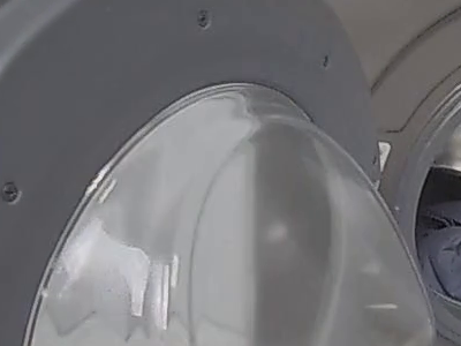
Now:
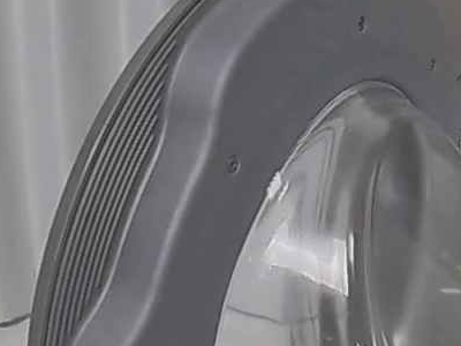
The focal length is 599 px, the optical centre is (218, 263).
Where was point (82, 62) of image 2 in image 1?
hidden
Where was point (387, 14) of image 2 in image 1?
[247, 5]
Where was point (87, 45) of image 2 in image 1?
hidden
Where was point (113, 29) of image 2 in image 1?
hidden
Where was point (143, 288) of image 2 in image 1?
out of view
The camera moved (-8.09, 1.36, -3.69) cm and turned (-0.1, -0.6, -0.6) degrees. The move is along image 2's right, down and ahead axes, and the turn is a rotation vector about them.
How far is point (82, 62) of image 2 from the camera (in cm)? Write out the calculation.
Match in image 1: hidden, so can't triangulate
Depth ≈ 103.8 cm
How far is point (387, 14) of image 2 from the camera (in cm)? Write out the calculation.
Match in image 1: (247, 5)
Lens distortion: too large to triangulate
Depth ≈ 33.3 cm
